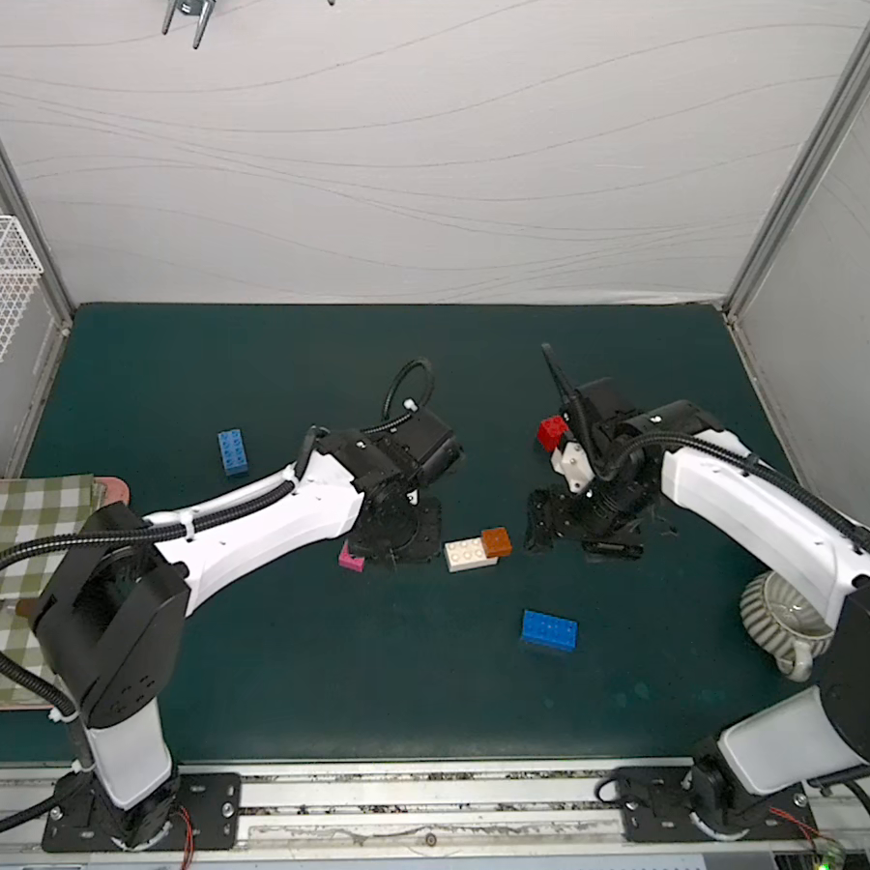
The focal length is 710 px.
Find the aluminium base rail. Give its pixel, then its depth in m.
(435, 806), 0.763 m
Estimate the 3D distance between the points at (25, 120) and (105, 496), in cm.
53.8
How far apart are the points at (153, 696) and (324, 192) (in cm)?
80.0
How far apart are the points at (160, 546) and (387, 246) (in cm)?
80.3
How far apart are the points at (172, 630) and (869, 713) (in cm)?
45.5
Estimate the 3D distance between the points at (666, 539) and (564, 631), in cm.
23.6
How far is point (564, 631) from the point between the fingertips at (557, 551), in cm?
10.2
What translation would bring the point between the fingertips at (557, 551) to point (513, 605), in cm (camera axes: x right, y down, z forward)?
-4.2, 8.2, 5.3
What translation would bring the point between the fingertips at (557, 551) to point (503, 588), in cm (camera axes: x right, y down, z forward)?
-5.2, 6.6, 7.1
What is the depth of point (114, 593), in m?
0.51
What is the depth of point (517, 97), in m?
0.97
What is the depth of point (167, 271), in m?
1.20
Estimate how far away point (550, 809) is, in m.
0.77
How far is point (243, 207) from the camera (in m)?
1.12
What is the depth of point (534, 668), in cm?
85.6
